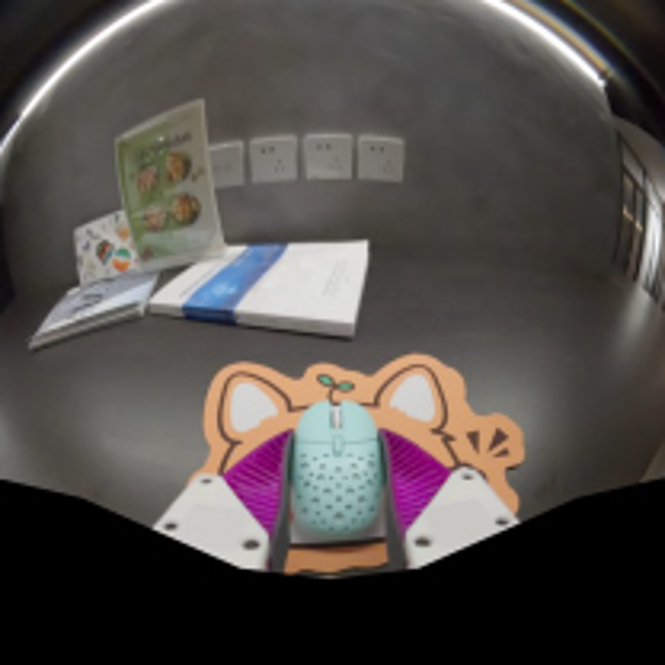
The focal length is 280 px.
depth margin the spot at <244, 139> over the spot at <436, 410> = 20.0 cm
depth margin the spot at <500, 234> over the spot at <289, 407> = 31.4 cm
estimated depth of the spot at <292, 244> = 50.4 cm
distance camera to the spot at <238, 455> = 18.6 cm
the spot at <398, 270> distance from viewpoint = 46.8 cm
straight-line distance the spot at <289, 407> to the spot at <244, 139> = 49.0 cm
